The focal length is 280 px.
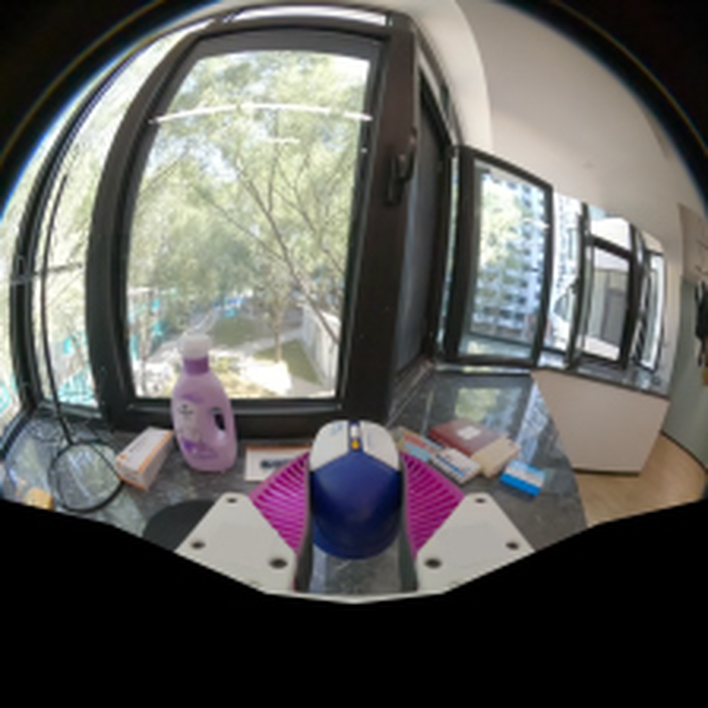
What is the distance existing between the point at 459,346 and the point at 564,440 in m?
1.371

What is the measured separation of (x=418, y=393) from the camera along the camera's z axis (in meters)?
0.978

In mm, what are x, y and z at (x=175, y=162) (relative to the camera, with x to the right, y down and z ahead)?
(-410, -436, 406)

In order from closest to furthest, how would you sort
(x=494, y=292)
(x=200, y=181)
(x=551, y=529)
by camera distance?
(x=551, y=529)
(x=200, y=181)
(x=494, y=292)

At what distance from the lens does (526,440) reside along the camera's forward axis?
0.671 metres

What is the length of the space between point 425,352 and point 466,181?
0.895 metres

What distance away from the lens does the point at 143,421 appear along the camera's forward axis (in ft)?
1.635

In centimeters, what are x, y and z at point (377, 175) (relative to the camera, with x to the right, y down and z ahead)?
(4.6, -35.4, 46.8)

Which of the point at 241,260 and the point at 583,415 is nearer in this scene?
the point at 241,260

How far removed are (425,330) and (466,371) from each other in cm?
29.1

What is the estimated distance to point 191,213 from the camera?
0.470 meters

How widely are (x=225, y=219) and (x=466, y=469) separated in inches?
29.61

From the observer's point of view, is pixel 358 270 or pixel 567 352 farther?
pixel 567 352

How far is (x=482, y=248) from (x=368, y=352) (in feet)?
3.200

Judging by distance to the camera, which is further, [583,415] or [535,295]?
[583,415]

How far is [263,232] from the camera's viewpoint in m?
0.543

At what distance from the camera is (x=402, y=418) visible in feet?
2.578

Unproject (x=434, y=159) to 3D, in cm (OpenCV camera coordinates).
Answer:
(36.9, -89.0, 100.1)

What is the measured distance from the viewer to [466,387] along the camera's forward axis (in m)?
1.085

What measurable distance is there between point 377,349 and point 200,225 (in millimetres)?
493

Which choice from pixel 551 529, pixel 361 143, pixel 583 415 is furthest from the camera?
pixel 583 415

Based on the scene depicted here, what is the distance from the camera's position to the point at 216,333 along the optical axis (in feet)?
1.868

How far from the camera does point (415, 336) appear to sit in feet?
3.851
